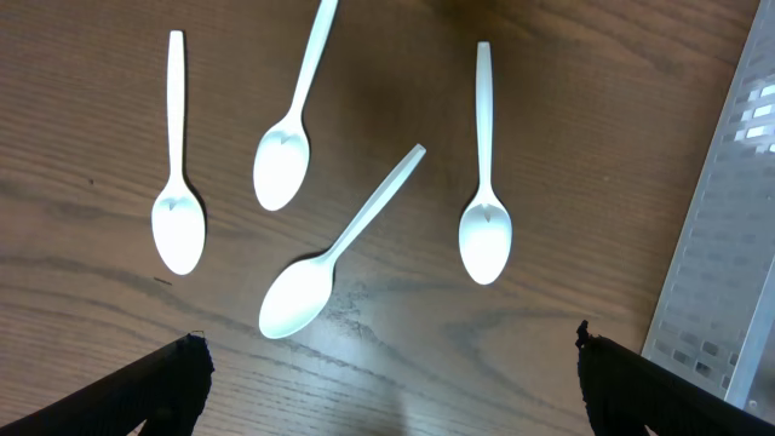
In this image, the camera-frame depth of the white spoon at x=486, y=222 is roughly 279 millimetres.
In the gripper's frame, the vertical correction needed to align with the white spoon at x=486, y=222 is 53 millimetres down.
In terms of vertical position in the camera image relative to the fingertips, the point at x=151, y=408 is further down.
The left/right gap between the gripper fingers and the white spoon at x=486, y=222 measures 69 millimetres right.
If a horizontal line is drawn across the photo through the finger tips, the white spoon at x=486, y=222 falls above it.
